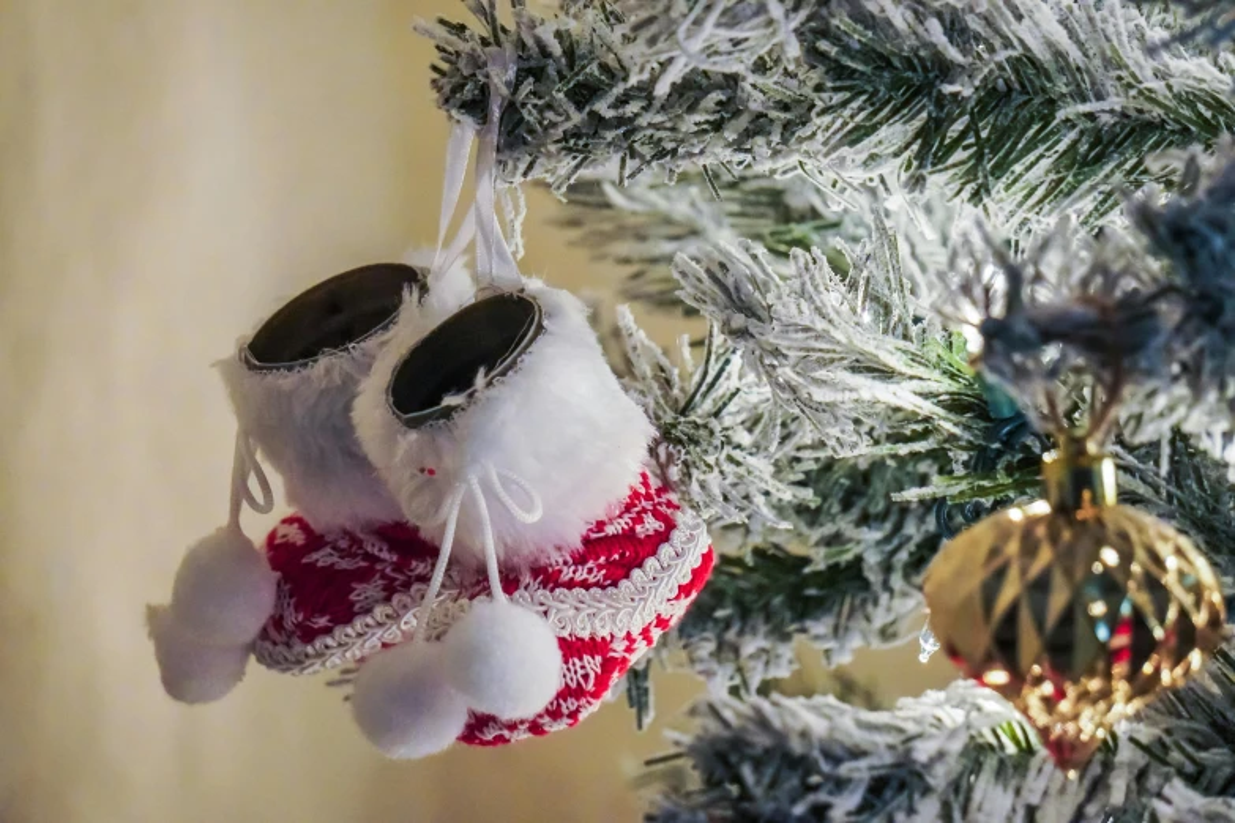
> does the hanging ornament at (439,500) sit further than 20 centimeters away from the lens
yes
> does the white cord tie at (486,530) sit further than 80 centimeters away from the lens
no
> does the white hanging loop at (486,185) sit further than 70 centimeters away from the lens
no
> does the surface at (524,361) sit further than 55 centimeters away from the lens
no
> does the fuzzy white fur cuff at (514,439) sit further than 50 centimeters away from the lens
no
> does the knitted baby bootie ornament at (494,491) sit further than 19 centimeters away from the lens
yes
